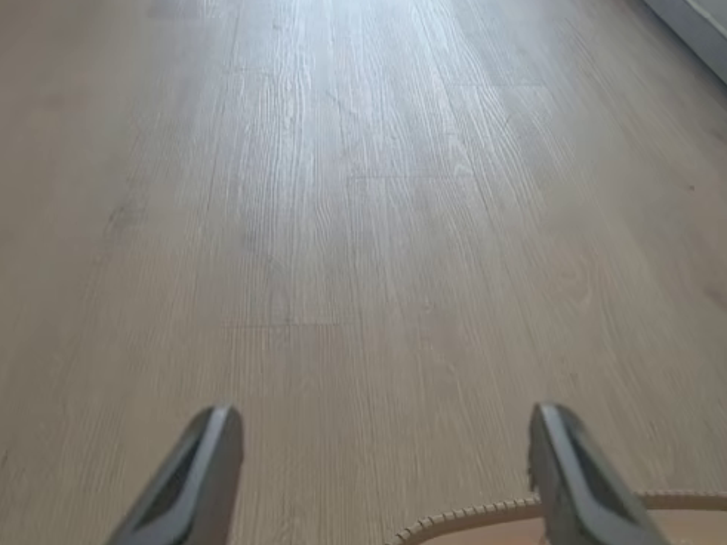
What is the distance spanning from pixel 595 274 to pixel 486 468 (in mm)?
335

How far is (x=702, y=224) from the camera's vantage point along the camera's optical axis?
0.957 m

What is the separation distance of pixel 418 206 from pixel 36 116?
2.097 feet

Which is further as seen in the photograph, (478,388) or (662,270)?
(662,270)

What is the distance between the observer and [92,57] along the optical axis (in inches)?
53.86

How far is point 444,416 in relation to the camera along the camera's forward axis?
69.0 centimetres

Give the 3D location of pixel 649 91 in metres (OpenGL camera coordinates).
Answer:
(0.508, 0.323, -1.291)

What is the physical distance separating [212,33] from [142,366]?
0.918 metres

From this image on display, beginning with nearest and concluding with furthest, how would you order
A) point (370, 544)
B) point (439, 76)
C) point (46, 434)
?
point (370, 544), point (46, 434), point (439, 76)

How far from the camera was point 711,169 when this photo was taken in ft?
3.518

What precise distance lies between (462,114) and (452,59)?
22.6cm

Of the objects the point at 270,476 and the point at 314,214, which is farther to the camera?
the point at 314,214

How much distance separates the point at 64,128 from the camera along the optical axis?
1.156 meters

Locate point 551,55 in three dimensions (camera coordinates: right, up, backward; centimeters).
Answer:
(35.9, 41.4, -140.5)

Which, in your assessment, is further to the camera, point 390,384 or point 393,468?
point 390,384

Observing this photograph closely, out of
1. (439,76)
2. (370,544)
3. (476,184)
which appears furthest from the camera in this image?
(439,76)

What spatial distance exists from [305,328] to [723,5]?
0.924m

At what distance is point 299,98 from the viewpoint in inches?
48.95

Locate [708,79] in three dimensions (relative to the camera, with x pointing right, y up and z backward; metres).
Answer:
(0.638, 0.359, -1.336)

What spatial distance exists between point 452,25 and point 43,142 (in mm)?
832

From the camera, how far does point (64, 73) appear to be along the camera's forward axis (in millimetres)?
1314

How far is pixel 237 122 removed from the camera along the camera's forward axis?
3.844 feet

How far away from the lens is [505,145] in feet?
3.694
